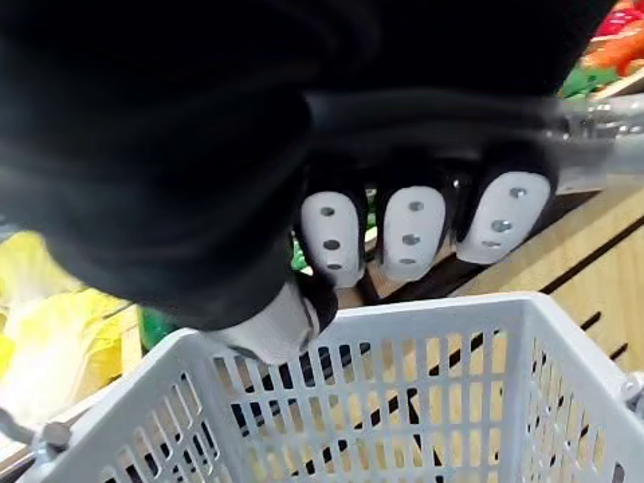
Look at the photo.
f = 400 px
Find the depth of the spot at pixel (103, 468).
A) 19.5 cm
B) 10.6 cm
A
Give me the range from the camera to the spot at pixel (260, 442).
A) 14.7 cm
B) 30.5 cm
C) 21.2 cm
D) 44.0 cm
B
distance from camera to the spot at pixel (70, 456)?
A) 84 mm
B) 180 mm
B
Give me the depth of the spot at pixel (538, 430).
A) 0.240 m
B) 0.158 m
A
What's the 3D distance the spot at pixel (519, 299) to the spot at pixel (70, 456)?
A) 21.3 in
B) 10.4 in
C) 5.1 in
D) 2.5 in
B
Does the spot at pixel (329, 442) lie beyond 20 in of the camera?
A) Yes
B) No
B
